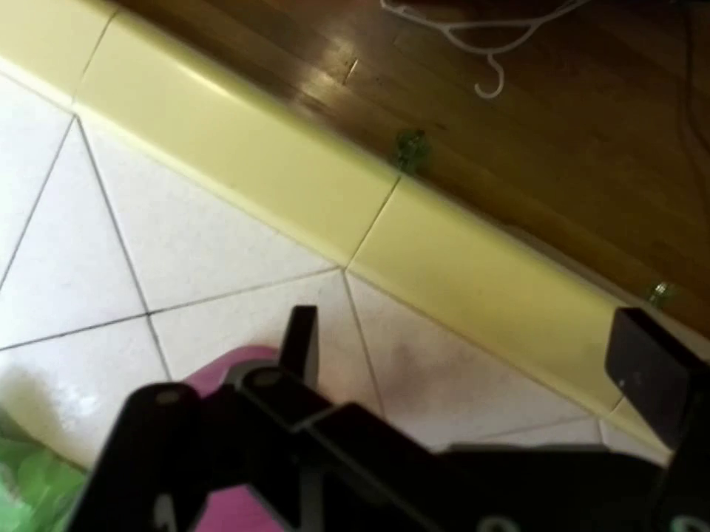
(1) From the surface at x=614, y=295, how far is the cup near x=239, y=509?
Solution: 20.4 cm.
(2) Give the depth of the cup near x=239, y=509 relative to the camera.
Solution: 22.2 cm.
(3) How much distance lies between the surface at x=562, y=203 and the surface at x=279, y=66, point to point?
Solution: 64.3 cm.
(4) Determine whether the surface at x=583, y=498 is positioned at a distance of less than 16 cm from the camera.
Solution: Yes.
